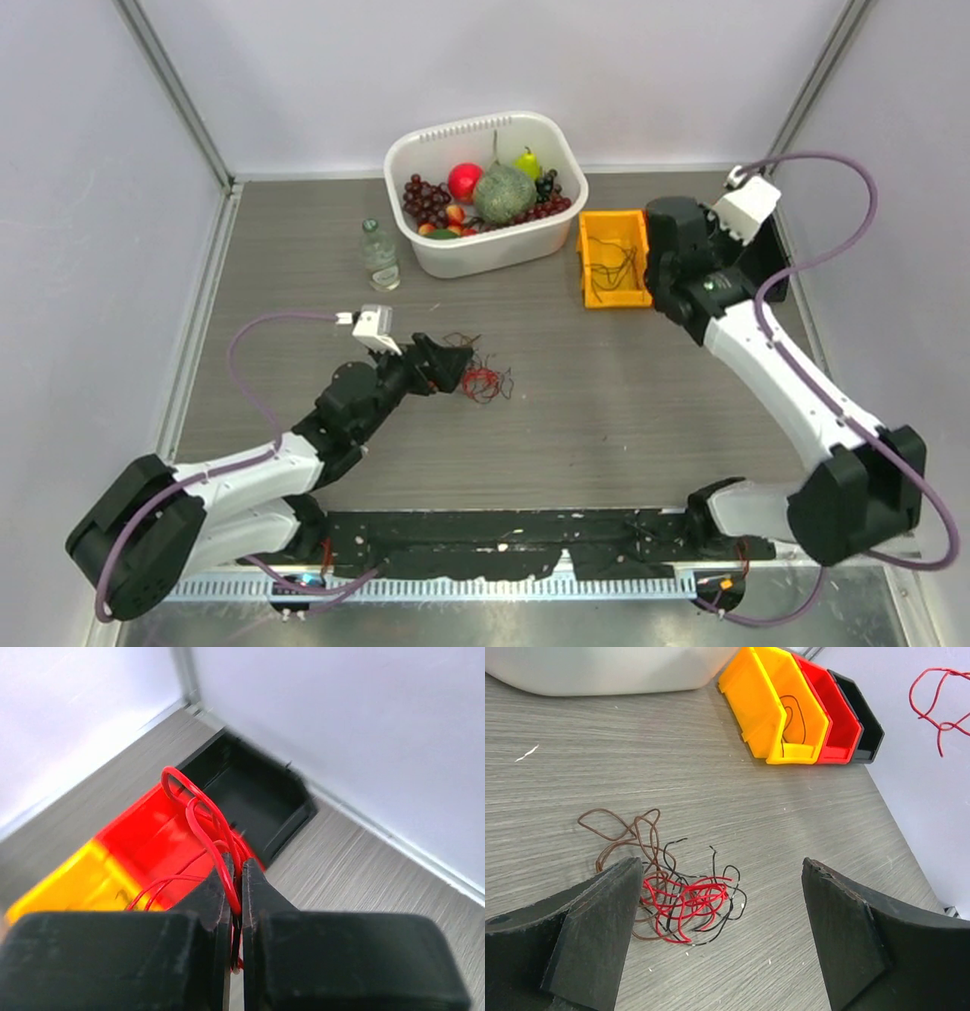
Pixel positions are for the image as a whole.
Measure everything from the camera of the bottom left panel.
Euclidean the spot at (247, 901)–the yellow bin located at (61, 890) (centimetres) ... 34.6
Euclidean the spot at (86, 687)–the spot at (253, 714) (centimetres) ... 27.0
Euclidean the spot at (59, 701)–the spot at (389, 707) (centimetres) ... 45.5
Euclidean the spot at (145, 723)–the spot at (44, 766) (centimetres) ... 19.4
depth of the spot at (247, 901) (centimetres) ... 8.9
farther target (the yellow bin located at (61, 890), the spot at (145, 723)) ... spot at (145, 723)
